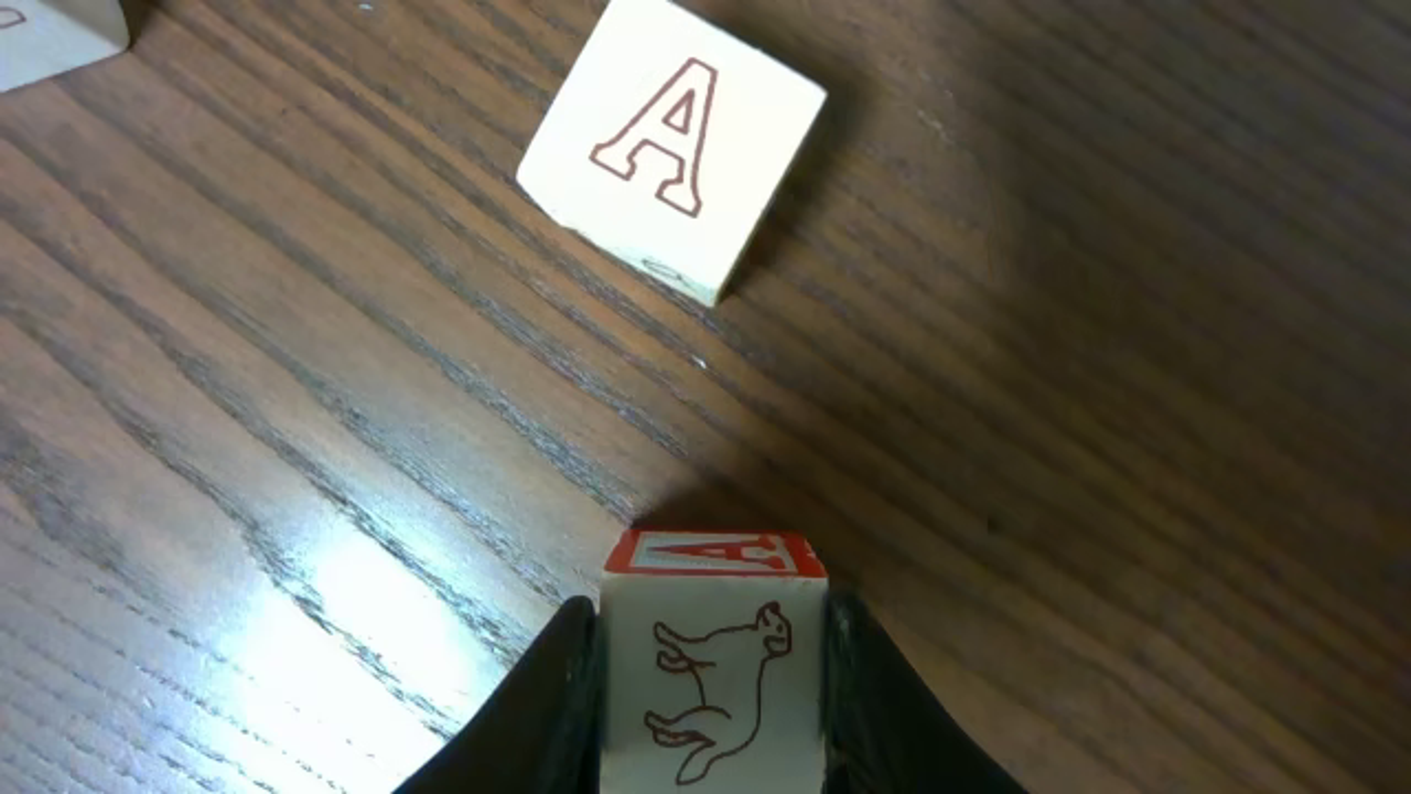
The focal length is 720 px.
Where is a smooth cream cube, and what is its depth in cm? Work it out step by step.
Pixel: (677, 120)
Opposite edges: (563, 87), (771, 199)
Apparent size = sqrt((771 - 563)^2 + (199 - 87)^2) = 236 px
True size: about 3.0 cm
Distance = focal length * true size / apparent size = 720 * 3.0 / 236 = 9.2 cm
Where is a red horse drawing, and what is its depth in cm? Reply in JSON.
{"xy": [717, 726], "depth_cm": 8.6}
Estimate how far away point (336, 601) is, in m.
0.121
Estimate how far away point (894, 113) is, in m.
0.122
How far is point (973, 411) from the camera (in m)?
0.123
